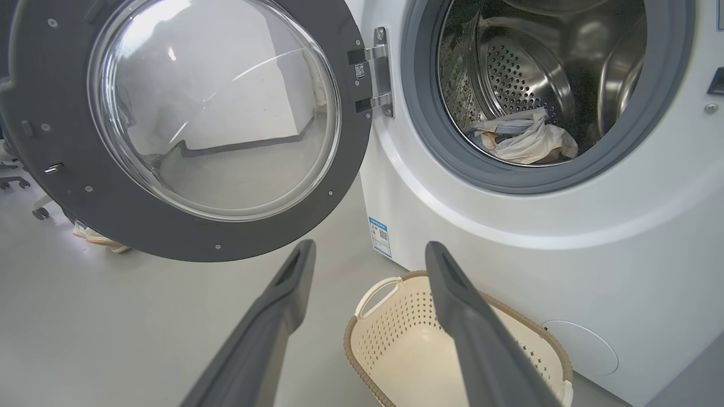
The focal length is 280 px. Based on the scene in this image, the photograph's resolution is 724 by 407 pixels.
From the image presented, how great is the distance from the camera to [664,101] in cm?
23.1

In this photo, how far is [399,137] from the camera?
0.490 metres

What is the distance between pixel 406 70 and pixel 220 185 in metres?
0.319

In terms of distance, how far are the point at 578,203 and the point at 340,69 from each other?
0.353m

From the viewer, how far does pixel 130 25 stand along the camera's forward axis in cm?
26.7

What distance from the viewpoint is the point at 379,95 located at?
1.485 ft

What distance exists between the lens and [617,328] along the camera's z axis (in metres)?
0.331

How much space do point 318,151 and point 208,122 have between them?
0.148 meters

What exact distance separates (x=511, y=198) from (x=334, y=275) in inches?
18.09

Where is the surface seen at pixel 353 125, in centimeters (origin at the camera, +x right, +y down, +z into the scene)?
(-1.4, -12.8, 44.1)

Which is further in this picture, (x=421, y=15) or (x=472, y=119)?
(x=472, y=119)

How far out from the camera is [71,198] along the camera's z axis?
0.295 meters

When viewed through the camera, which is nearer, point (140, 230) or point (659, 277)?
point (659, 277)

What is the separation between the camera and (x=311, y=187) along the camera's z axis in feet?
1.401

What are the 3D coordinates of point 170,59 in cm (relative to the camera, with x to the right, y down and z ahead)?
(-21.3, -16.2, 29.6)

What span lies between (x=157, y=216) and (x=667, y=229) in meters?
0.571

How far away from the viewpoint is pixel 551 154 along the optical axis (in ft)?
1.412

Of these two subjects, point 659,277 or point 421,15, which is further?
point 421,15

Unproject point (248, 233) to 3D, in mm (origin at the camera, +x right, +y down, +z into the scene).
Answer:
(-175, 45, 422)

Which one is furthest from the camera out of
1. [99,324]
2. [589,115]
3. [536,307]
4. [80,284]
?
[80,284]

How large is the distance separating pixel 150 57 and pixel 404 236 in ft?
1.617

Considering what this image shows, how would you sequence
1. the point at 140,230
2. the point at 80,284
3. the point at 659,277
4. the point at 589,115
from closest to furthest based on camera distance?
the point at 659,277, the point at 140,230, the point at 589,115, the point at 80,284

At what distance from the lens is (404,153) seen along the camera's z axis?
19.63 inches
